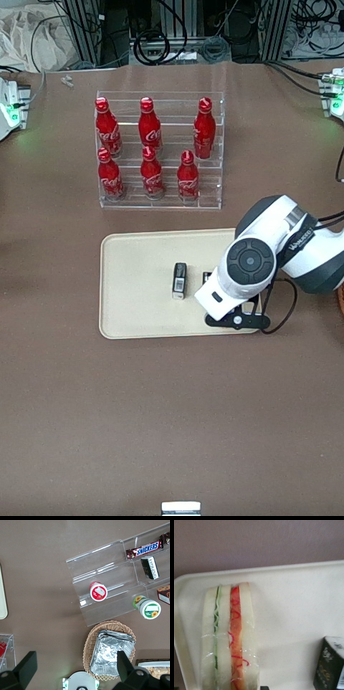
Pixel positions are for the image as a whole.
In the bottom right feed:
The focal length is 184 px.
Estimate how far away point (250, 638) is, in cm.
15.3
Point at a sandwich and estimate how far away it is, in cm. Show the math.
Pixel: (230, 660)
Edge pixels: (201, 659), (257, 659)
Span in the image = 257 - 201 = 56 px
Real span ≈ 4.5 cm
Distance = focal length × real span / span in the image = 184 × 4.5 / 56 = 14.8 cm
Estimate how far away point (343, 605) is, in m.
0.211
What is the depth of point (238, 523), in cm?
18.4
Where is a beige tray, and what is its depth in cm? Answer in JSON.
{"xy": [291, 603], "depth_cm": 21.1}
